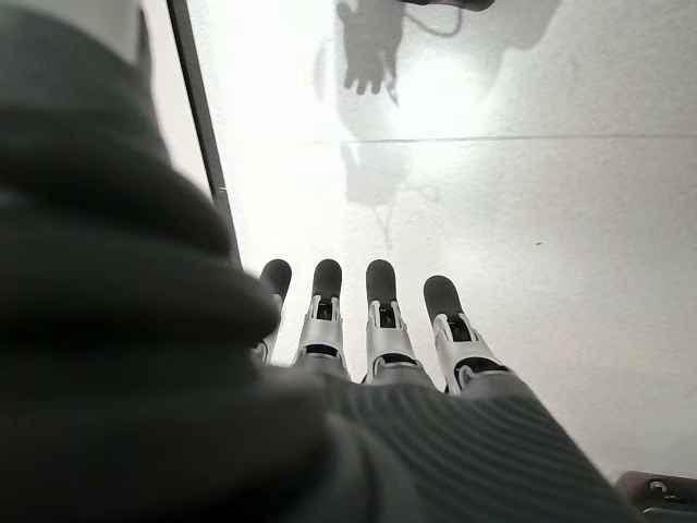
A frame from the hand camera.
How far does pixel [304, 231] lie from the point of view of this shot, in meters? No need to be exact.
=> 0.71m
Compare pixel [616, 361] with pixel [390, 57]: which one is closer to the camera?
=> pixel [390, 57]
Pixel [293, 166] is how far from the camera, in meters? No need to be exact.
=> 0.65m
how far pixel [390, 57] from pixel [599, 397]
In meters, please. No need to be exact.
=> 0.86m
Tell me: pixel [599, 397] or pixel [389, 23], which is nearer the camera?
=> pixel [389, 23]
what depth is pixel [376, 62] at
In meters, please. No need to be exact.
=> 0.54m
